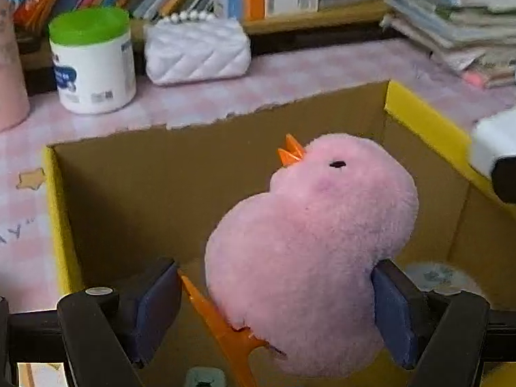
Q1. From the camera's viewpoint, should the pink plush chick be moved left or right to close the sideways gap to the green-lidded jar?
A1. Left

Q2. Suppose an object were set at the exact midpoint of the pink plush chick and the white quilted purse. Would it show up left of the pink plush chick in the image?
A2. Yes

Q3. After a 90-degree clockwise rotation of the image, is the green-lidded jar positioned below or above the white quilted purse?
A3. Above

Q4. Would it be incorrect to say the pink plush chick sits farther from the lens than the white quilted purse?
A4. Yes

